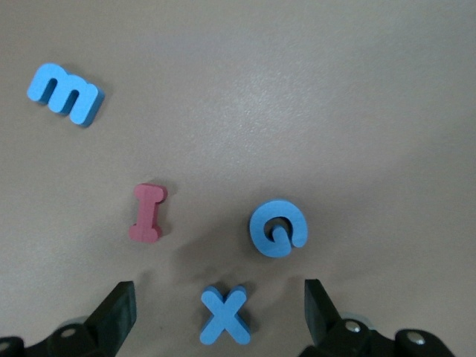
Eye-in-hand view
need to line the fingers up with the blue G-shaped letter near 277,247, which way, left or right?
Right
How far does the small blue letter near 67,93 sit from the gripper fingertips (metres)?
0.14 m
